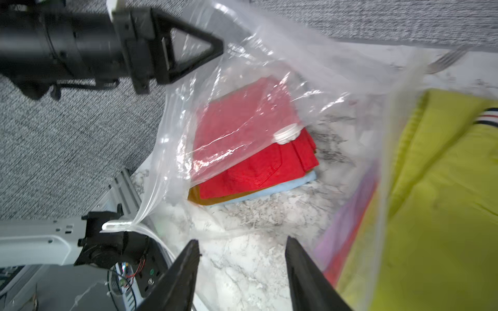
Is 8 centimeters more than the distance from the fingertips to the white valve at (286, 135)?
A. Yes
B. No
B. No
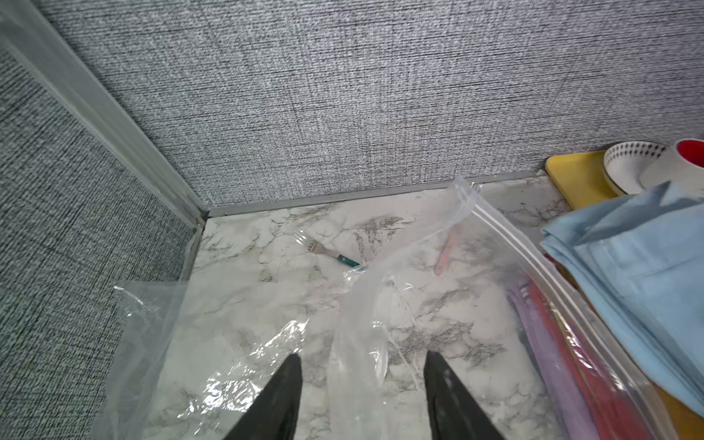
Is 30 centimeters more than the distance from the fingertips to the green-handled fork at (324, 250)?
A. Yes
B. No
B. No
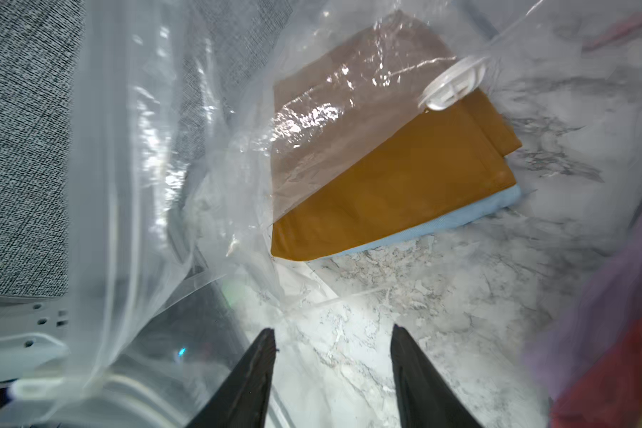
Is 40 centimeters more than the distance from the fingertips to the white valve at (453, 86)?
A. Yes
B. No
A. Yes
